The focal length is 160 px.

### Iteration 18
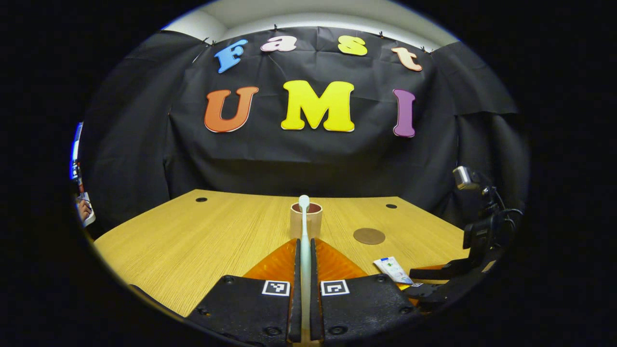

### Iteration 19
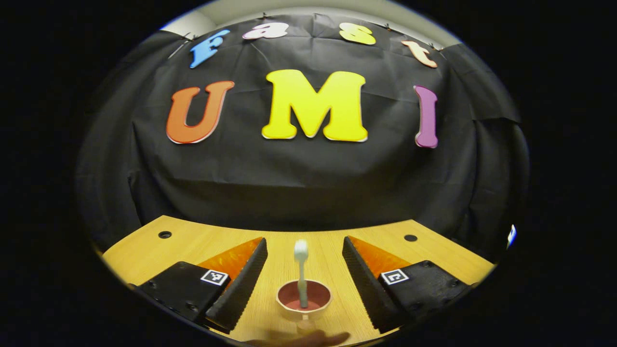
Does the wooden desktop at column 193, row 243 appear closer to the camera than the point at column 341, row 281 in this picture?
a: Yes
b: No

b

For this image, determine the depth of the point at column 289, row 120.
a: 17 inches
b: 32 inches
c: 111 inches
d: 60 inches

a

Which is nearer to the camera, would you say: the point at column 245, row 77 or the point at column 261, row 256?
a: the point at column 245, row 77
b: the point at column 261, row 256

b

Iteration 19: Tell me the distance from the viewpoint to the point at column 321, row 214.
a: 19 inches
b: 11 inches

a

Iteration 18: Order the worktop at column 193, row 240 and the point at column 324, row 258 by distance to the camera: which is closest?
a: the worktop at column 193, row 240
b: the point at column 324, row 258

b

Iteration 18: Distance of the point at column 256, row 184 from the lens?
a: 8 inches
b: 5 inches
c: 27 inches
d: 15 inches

c

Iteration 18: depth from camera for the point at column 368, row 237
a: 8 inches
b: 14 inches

b

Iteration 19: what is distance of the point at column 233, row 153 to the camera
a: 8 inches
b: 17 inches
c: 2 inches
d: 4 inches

b

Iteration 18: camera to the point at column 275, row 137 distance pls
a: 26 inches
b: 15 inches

a

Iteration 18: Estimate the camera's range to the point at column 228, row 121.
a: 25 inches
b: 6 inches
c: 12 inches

a

